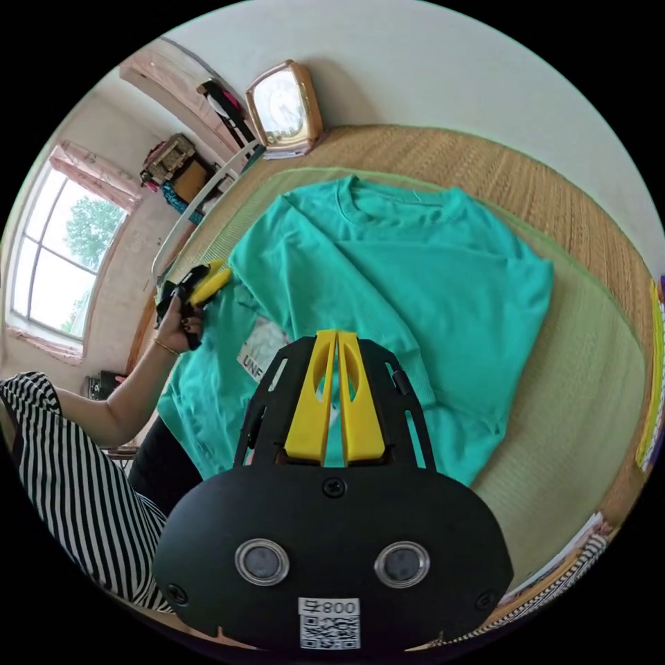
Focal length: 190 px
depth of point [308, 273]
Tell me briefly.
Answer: Roughly 304 millimetres from the viewpoint.
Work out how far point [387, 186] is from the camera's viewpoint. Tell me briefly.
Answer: Roughly 296 millimetres.
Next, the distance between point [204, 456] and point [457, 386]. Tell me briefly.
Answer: approx 461 millimetres
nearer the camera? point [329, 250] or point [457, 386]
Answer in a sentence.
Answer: Point [457, 386] is the nearer one.
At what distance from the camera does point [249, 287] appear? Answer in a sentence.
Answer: That's 340 millimetres.
